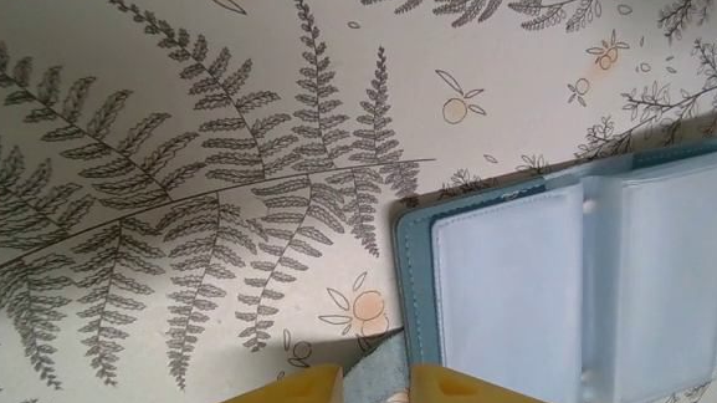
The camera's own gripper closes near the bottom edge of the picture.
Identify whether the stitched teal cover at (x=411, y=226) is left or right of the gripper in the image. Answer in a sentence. Relative to the end effector, the stitched teal cover at (x=411, y=226) falls on the right.
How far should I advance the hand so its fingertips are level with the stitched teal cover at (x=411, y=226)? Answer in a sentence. Counting only the direction the gripper points, the stitched teal cover at (x=411, y=226) is ahead of the jaw tips by 0.06 m.
